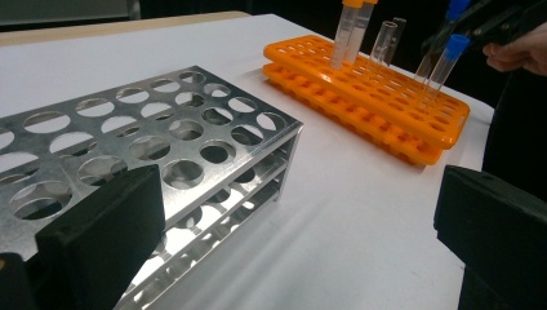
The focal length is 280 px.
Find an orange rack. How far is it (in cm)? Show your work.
Position in the image: (369, 97)
Endpoints: (265, 53), (456, 141)
Apparent size = sqrt((456 - 265)^2 + (141 - 53)^2) = 210 px
Real size ≈ 23.5 cm
Distance from the camera = focal length * real size / apparent size = 280 * 23.5 / 210 = 31.3 cm
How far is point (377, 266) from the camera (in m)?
0.20
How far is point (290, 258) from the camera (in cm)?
19.0
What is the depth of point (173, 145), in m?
0.14
